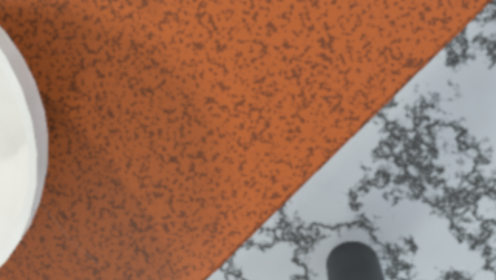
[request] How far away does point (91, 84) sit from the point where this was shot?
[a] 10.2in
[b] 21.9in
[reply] a
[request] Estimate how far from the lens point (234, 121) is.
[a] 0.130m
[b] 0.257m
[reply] b
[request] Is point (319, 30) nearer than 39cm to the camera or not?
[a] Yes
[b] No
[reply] a
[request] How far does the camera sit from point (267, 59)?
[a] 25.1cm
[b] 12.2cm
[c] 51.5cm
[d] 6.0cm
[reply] a
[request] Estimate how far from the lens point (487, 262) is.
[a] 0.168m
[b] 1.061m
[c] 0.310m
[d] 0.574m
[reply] b
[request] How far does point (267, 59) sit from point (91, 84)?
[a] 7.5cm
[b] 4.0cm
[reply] a
